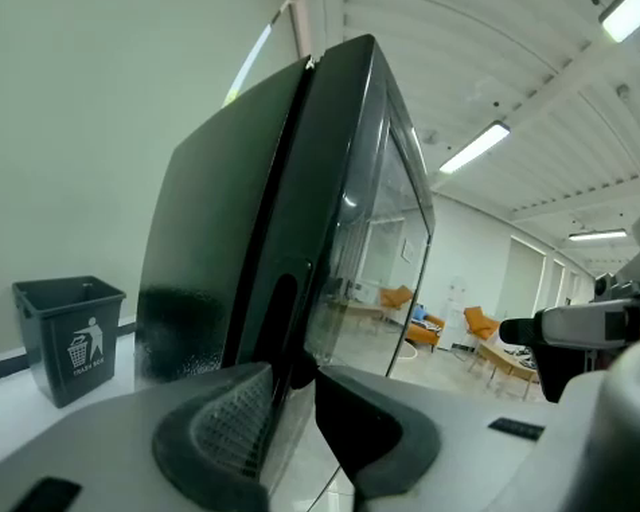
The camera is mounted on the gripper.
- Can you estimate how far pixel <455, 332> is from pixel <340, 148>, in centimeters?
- 420 cm
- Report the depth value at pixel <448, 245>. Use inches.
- 138 in
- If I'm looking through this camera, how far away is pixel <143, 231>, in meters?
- 0.57 m
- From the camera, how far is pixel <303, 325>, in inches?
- 4 in
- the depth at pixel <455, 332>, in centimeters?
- 323 cm
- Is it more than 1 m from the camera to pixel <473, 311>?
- yes
